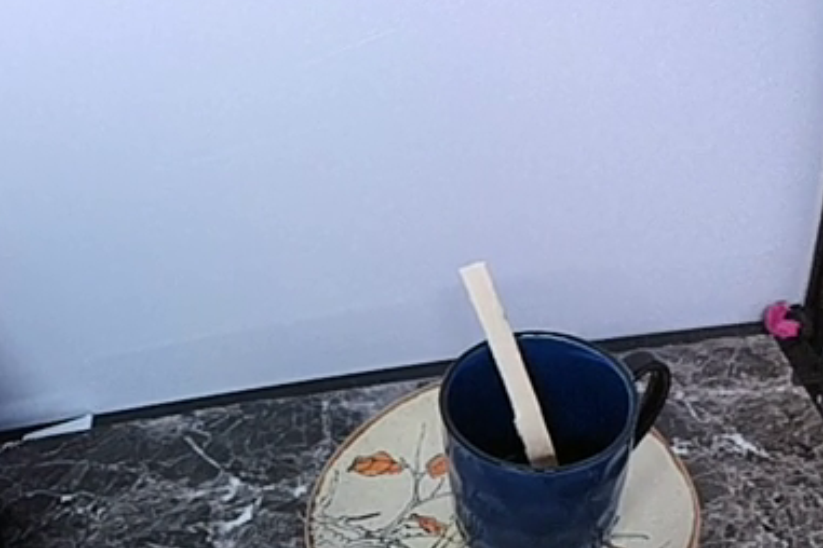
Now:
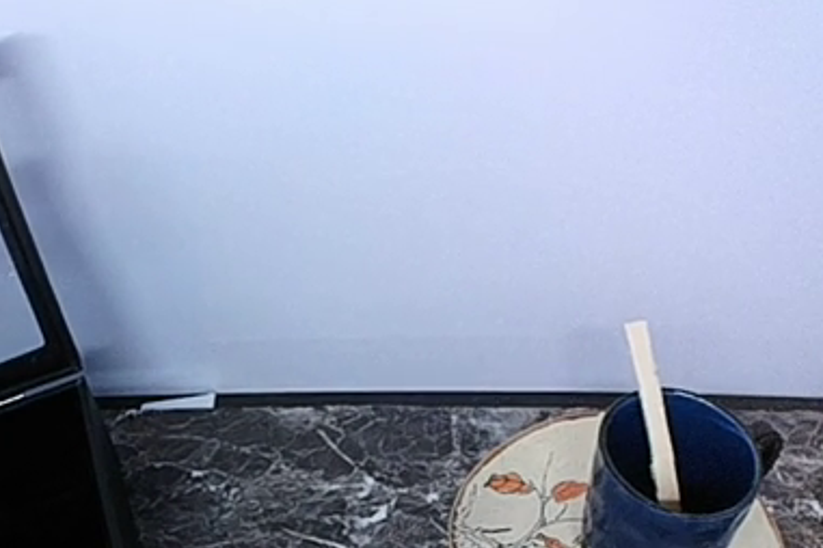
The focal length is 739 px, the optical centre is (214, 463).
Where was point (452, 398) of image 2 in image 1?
[326, 384]
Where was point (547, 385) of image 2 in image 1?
[428, 355]
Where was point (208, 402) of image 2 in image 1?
[85, 424]
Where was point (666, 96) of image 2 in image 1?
[486, 20]
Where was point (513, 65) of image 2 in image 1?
[310, 21]
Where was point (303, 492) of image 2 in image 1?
[168, 503]
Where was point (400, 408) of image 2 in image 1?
[269, 402]
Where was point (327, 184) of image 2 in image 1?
[145, 182]
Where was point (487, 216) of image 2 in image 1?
[317, 185]
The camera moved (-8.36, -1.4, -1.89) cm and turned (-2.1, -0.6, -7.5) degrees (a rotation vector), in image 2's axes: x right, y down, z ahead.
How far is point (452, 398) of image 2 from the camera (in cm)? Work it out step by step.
Same point in image 1: (326, 384)
Lens distortion: too large to triangulate
Depth ≈ 50.7 cm
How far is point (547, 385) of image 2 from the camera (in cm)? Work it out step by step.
Same point in image 1: (428, 355)
Lens distortion: too large to triangulate
Depth ≈ 49.6 cm
